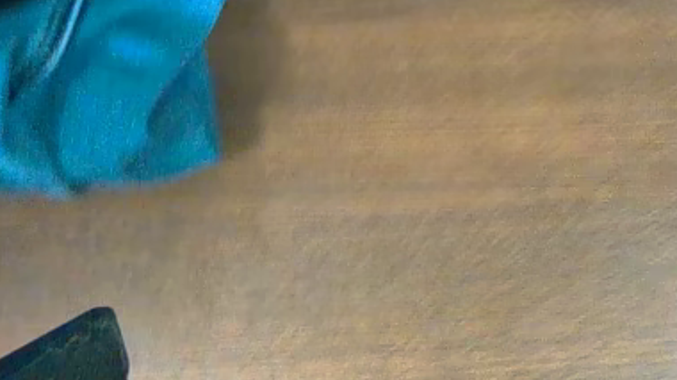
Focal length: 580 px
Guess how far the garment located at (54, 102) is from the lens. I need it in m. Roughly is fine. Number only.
0.22
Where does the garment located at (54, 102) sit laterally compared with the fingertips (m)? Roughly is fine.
0.14 to the left
